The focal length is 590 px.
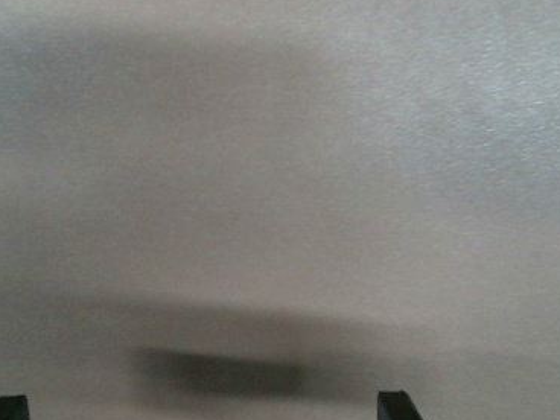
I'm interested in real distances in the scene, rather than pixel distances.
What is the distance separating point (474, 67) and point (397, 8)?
27mm

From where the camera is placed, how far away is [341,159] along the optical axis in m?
0.17

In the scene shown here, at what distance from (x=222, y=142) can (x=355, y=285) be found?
2.29 inches

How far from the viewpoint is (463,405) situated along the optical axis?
0.617 feet

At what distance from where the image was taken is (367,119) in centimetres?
16.9

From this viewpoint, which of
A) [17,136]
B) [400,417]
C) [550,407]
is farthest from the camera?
[550,407]

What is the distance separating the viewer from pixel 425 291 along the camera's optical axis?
0.18m

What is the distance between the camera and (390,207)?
0.17 m

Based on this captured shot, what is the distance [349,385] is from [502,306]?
0.171 ft

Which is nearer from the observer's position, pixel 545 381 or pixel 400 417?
pixel 400 417

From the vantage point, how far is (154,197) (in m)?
0.17

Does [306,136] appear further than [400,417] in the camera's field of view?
Yes

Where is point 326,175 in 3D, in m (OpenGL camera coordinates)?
(0.013, 0.010, -0.172)

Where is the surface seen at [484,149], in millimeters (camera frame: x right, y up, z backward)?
(58, 17, -171)

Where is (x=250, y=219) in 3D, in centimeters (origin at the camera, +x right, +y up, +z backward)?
(-0.9, -0.3, -17.5)

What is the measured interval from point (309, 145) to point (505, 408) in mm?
102

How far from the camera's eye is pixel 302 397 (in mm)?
187

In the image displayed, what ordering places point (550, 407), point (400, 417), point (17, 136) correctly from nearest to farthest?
point (400, 417) → point (17, 136) → point (550, 407)

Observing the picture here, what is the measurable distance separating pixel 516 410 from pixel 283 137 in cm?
11.1

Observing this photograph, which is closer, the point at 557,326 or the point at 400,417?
the point at 400,417

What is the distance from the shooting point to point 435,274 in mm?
179

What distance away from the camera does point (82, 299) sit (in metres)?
0.18

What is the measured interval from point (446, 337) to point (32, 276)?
128 mm
